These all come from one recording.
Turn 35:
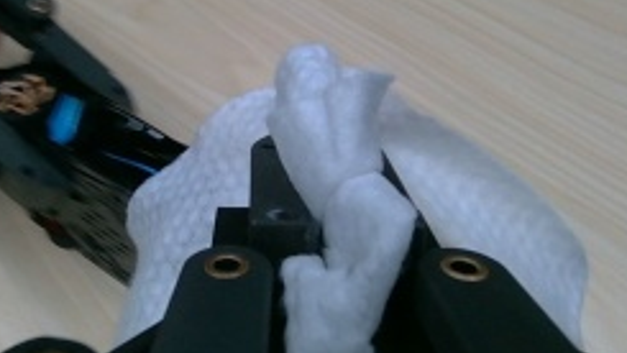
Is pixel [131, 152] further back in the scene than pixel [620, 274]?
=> no
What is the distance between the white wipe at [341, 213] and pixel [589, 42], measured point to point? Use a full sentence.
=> The vector from the white wipe at [341, 213] to pixel [589, 42] has a length of 25.5 centimetres.
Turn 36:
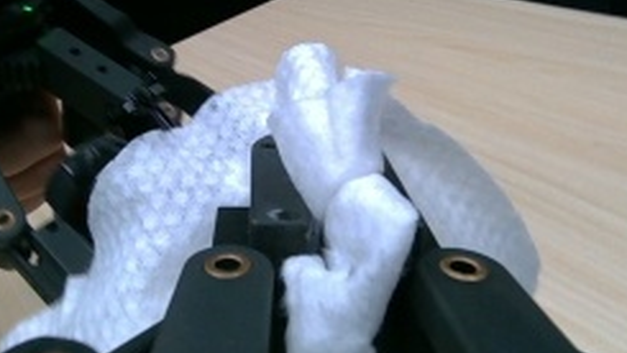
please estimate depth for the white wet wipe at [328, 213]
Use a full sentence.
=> The distance from the camera to the white wet wipe at [328, 213] is 8.1 centimetres.
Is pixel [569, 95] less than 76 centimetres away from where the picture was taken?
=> yes
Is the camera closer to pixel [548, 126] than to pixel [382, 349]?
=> no
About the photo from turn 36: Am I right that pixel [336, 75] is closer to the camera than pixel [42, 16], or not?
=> yes
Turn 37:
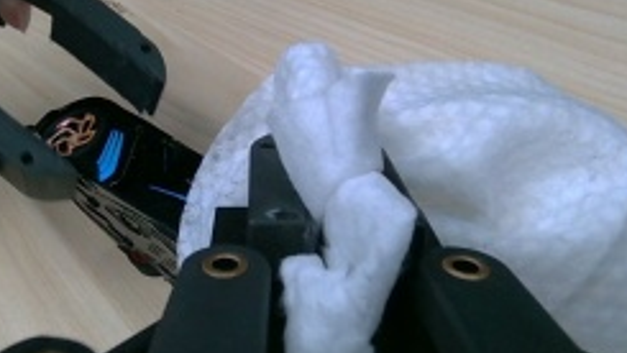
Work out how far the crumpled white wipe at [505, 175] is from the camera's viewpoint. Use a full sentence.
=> The estimated depth of the crumpled white wipe at [505, 175] from the camera is 9.8 centimetres.
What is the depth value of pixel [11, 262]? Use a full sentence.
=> Relative to the camera, pixel [11, 262] sits at a depth of 21.3 centimetres.
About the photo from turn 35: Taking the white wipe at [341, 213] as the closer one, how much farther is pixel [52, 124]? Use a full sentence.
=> How much farther pixel [52, 124] is than the white wipe at [341, 213] from the camera: 7.0 centimetres.
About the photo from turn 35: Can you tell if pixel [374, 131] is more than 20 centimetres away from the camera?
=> no
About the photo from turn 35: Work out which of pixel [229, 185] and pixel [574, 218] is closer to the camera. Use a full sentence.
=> Between pixel [574, 218] and pixel [229, 185], the nearer to the camera turns out to be pixel [229, 185].
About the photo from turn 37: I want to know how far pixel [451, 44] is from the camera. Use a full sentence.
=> The camera is separated from pixel [451, 44] by 24.6 centimetres.
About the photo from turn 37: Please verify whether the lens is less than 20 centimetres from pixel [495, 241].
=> yes
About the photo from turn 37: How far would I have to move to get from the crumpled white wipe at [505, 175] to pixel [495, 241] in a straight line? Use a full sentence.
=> Measured point to point, the crumpled white wipe at [505, 175] and pixel [495, 241] are 1.1 centimetres apart.
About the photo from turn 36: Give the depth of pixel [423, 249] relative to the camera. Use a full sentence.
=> From where the picture was taken, pixel [423, 249] is about 7.9 centimetres away.
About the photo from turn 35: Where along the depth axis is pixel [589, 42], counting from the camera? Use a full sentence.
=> As far as I can tell, pixel [589, 42] is 28.3 centimetres from the camera.
